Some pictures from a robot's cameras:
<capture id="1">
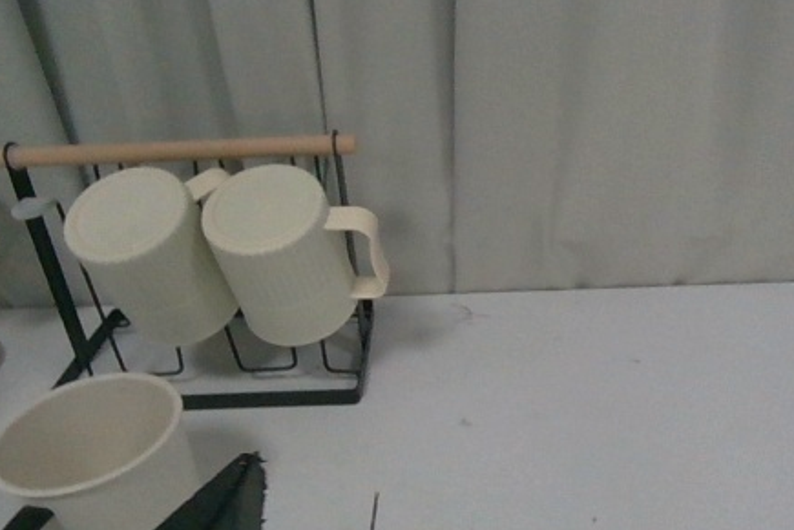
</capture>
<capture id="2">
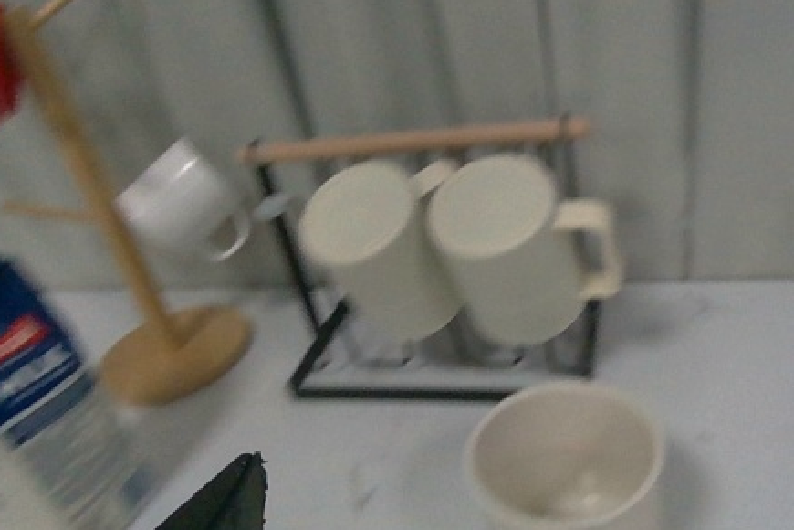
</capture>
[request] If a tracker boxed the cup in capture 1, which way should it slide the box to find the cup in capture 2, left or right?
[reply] right
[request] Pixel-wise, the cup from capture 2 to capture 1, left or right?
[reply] left
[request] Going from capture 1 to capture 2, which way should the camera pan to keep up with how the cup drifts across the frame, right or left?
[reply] right
